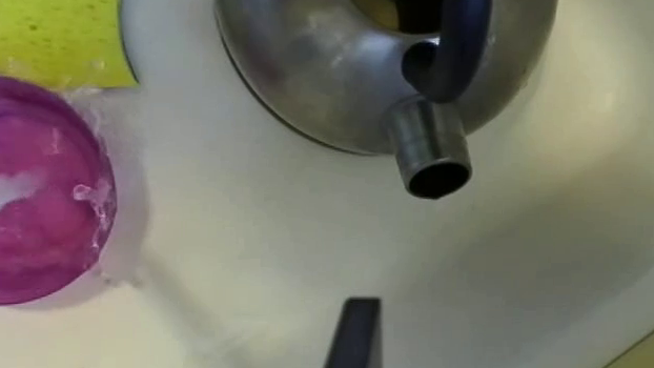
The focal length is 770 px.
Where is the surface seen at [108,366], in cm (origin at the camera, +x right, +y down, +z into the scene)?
(-13.0, 11.2, 48.5)

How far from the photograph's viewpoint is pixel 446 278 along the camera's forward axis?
496mm

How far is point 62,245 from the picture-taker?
47.3 cm

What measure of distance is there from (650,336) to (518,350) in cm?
6.8

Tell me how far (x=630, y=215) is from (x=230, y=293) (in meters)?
0.249

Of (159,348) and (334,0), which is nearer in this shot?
(334,0)

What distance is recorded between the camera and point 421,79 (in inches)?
13.82

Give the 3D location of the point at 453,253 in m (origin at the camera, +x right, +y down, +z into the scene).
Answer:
(0.083, 0.046, 0.498)

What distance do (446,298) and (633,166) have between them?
0.486ft

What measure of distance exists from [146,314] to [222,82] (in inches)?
5.81

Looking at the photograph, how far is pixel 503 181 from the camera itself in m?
0.498

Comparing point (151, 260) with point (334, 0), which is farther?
point (151, 260)

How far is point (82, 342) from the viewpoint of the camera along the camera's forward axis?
483 millimetres

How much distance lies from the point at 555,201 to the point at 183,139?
0.237 metres

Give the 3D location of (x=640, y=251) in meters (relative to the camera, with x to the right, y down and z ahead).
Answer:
(0.173, 0.037, 0.406)

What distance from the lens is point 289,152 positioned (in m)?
0.485

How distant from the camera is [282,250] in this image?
1.606ft

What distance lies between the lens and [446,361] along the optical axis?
0.428 m

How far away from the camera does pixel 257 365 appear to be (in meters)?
0.493

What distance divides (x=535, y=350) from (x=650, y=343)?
0.191ft

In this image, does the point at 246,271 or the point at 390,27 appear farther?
the point at 246,271
